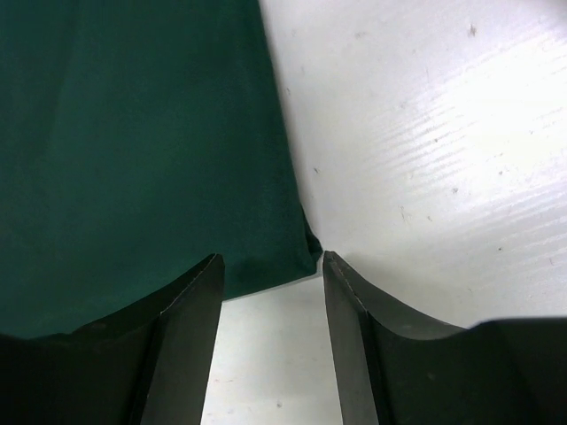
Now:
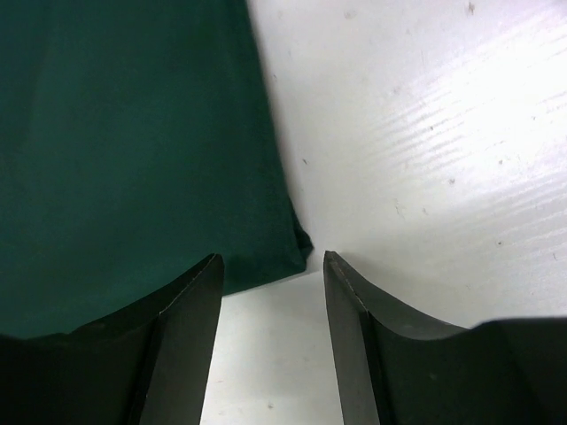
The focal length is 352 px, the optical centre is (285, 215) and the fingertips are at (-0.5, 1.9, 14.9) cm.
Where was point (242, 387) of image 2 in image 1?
[251, 386]
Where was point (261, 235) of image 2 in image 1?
[273, 239]
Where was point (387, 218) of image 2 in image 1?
[394, 224]
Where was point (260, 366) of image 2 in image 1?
[269, 366]
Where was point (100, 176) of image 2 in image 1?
[119, 182]
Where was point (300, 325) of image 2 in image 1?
[310, 326]
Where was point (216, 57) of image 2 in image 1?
[234, 72]
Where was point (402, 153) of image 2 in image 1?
[408, 164]
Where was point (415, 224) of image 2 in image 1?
[420, 230]
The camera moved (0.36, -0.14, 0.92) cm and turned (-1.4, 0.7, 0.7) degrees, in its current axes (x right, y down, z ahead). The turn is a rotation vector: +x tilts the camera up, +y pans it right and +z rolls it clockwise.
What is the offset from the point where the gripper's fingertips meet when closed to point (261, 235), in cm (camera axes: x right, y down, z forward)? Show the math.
Match in image 1: (273, 239)
Lens distortion: small
Corrected for the turn = (273, 239) rotated by (1.4, -0.7, -0.7) degrees = (269, 231)
Shift in x = 269 − 261 = 8 px, too small to triangulate
Estimated depth ≈ 16.7 cm
Right of the camera = (x − centre x) × depth / focal length = (261 − 285) × 16.7 / 352 = -1.1 cm
Down from the camera = (y − centre y) × depth / focal length = (235 − 215) × 16.7 / 352 = 0.9 cm
Offset = (right, down, depth) − fingertips = (-1.1, 0.9, 16.7) − (-0.5, 1.9, 14.9) = (-0.6, -1.0, 1.8) cm
Between the fingers? no
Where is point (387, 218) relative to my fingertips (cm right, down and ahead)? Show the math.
Match in image 1: (394, 224)
Lens distortion: small
Corrected for the turn = (394, 224) rotated by (1.4, -0.7, -0.7) degrees = (389, 214)
Shift in y = 214 − 218 = -4 px, too small to triangulate
Estimated depth ≈ 14.4 cm
Right of the camera = (x − centre x) × depth / focal length = (387 − 285) × 14.4 / 352 = 4.2 cm
Down from the camera = (y − centre y) × depth / focal length = (218 − 215) × 14.4 / 352 = 0.1 cm
Offset = (right, down, depth) − fingertips = (4.2, 0.1, 14.4) − (-0.5, 1.9, 14.9) = (4.7, -1.8, -0.5) cm
Between the fingers? maybe
